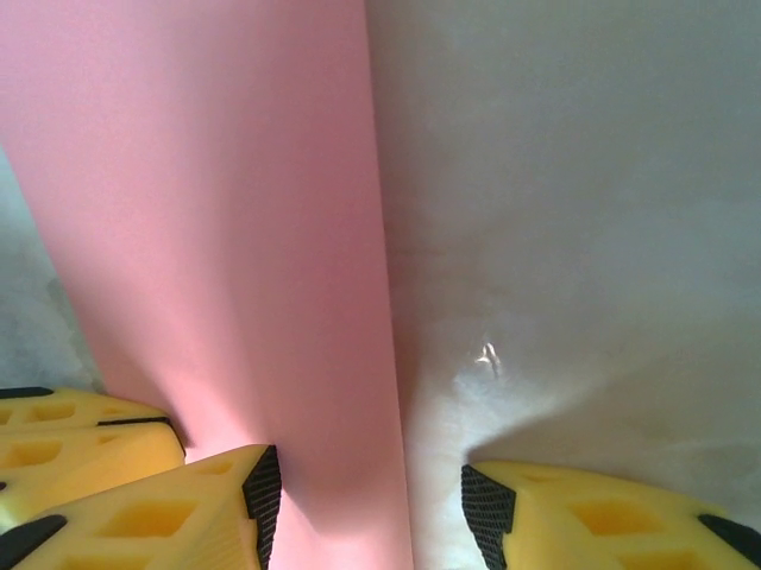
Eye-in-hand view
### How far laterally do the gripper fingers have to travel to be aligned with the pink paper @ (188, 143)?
2.9 centimeters to the left, roughly.

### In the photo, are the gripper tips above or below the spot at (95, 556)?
The gripper tips appear above the spot at (95, 556) in the photo.

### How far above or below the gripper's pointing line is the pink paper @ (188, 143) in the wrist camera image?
That's 6.2 centimeters up, gripper frame.

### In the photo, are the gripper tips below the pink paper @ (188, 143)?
Yes.

